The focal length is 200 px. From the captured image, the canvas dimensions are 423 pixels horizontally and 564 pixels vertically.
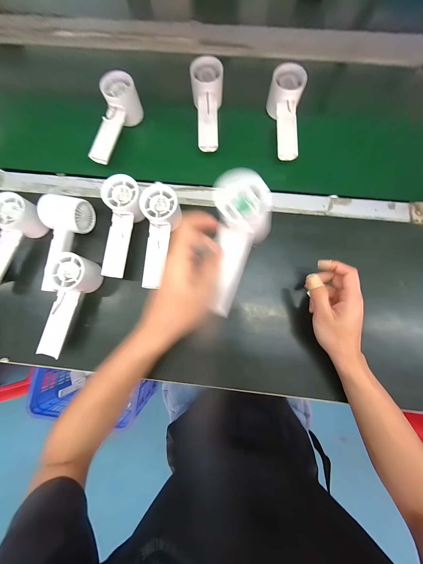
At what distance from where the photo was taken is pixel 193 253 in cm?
21.3

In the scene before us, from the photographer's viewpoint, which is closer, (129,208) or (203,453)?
(129,208)

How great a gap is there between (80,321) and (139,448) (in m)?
0.650

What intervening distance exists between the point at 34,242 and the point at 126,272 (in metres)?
0.204

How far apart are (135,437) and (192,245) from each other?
84.5cm

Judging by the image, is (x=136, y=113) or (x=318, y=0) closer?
(x=136, y=113)

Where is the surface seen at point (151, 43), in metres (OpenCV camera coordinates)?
(-0.133, -0.524, 0.434)

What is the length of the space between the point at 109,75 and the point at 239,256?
1.331 feet

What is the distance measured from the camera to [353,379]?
0.260m

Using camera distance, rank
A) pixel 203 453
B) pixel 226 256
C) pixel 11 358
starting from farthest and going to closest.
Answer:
1. pixel 203 453
2. pixel 11 358
3. pixel 226 256

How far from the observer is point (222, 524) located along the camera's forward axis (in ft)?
1.168

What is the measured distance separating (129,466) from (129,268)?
2.477 feet

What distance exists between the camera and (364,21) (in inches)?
26.23

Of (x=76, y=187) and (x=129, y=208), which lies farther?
(x=76, y=187)

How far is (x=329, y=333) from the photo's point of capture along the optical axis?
0.859 feet

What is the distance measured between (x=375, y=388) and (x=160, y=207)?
15.66 inches

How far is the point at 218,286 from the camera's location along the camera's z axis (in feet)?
0.721

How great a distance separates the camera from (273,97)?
361mm

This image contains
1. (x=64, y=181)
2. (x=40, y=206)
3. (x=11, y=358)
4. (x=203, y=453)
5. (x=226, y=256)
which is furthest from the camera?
(x=203, y=453)

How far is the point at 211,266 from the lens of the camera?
0.737 feet

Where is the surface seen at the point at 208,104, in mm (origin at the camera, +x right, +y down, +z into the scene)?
(-5, -324, 359)

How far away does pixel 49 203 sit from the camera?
30.4 cm

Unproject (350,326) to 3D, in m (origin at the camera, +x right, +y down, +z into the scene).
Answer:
(0.178, 0.057, 0.253)
